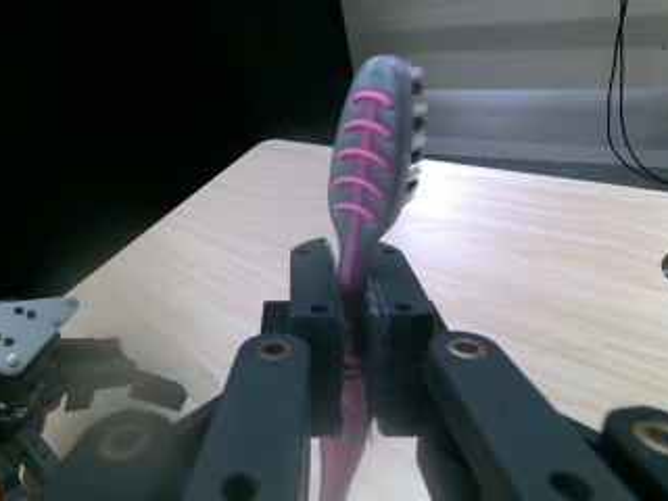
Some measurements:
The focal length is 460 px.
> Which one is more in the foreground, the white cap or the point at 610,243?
No white cap visible
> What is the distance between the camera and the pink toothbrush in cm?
8.3
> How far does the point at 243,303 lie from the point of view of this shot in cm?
43.6
